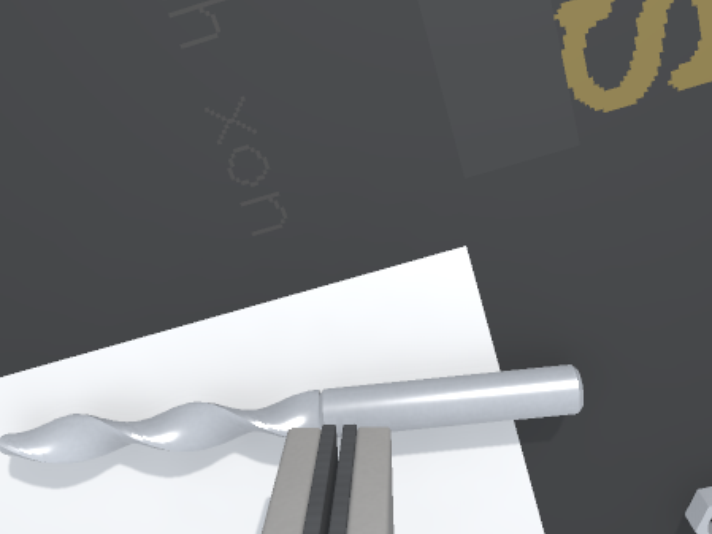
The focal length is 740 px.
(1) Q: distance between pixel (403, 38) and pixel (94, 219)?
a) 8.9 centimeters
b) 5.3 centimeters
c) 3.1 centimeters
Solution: b) 5.3 centimeters
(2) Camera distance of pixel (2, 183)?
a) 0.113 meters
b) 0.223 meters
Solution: a) 0.113 meters
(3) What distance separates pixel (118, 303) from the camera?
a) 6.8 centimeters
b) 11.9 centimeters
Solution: b) 11.9 centimeters
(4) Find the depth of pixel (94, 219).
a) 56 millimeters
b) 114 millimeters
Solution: b) 114 millimeters
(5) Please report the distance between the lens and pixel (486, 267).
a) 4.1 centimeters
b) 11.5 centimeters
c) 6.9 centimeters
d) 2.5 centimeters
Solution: b) 11.5 centimeters
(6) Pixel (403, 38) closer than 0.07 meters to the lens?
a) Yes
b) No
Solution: b) No
